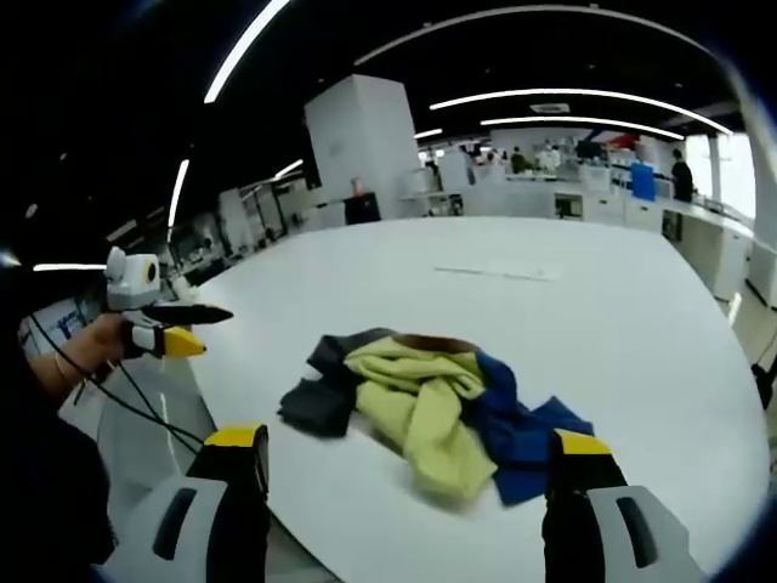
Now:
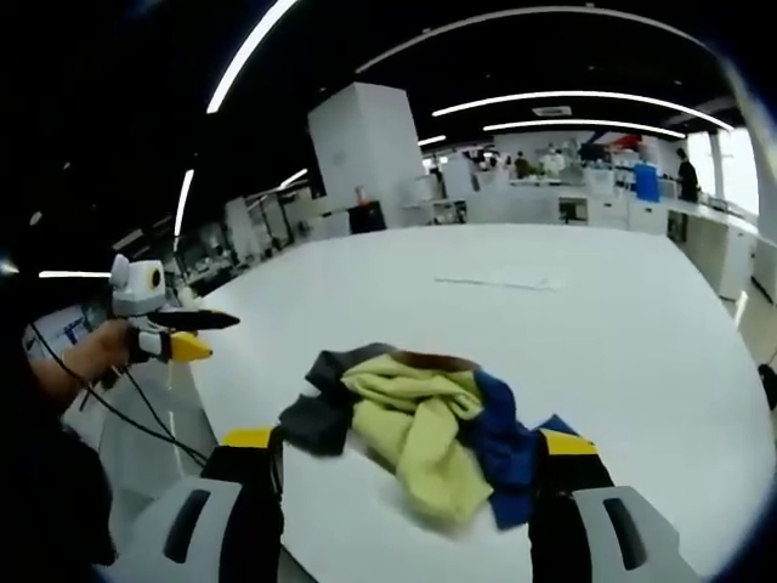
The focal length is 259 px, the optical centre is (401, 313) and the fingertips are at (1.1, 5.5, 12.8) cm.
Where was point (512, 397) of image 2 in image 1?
[513, 378]
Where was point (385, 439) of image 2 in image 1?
[390, 419]
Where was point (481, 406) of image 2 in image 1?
[483, 386]
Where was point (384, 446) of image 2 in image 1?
[389, 426]
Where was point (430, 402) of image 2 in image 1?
[433, 382]
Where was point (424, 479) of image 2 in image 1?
[431, 456]
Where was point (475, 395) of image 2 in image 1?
[477, 375]
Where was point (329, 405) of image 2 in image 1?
[331, 387]
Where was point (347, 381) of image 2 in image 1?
[351, 364]
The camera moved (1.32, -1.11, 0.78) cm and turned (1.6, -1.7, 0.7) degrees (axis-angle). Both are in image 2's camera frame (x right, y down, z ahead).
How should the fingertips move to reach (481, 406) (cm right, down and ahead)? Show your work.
Same point in image 1: (483, 386)
Lens distortion: small
Without the rotation = (483, 386) rotated by (-1.6, 1.7, -0.7) degrees = (493, 394)
Shift in x = 493 - 481 = 12 px
Pixels from centre = 493 - 401 = 92 px
Depth = (focal length × move right - pixels from centre × move ahead) / shift = (259 × 1.32 - 92 × 0.78) / 12 = (341.88 - 71.76) / 12 = 270.12 / 12 = 22.5 cm
Right of the camera ≈ 7.5 cm
Down from the camera ≈ 8.8 cm
Offset = (right, down, depth) - fingertips = (7.5, 8.8, 22.5) - (1.1, 5.5, 12.8) = (6.4, 3.3, 9.7) cm
Would closing now pinch that exact spot? no
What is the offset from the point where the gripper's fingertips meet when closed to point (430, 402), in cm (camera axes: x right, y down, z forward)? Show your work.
Same point in image 1: (433, 382)
Lens distortion: small
Without the rotation = (433, 382) rotated by (-1.6, 1.7, -0.7) degrees = (442, 390)
Shift in x = 442 - 430 = 12 px
Pixels from centre = 442 - 401 = 41 px
Depth = (focal length × move right - pixels from centre × move ahead) / shift = (259 × 1.32 - 41 × 0.78) / 12 = (341.88 - 31.98) / 12 = 309.9 / 12 = 25.8 cm
Right of the camera ≈ 3.0 cm
Down from the camera ≈ 9.3 cm
Offset = (right, down, depth) - fingertips = (3.0, 9.3, 25.8) - (1.1, 5.5, 12.8) = (1.9, 3.8, 13.0) cm
Would closing now pinch that exact spot? no
